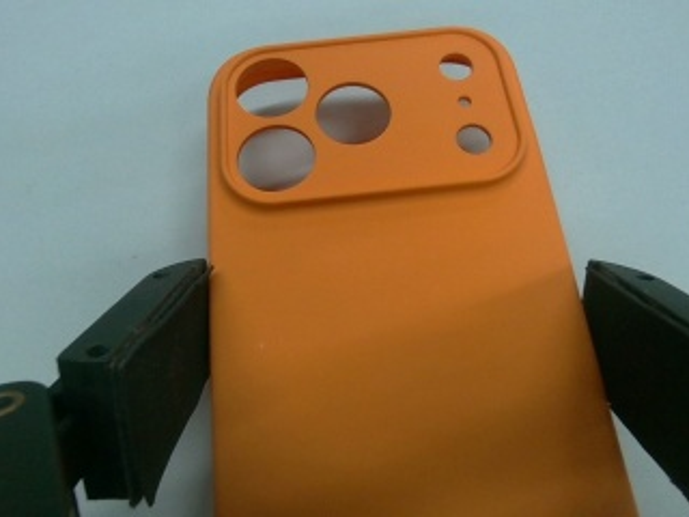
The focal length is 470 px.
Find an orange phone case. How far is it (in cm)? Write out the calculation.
Pixel: (410, 393)
Endpoints: (212, 280), (571, 271)
Apparent size = sqrt((571 - 212)^2 + (280 - 271)^2) = 359 px
True size ≈ 6.6 cm
Depth = focal length * true size / apparent size = 470 * 6.6 / 359 = 8.6 cm
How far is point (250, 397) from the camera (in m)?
0.08
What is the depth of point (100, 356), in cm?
6.2
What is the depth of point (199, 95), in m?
0.14
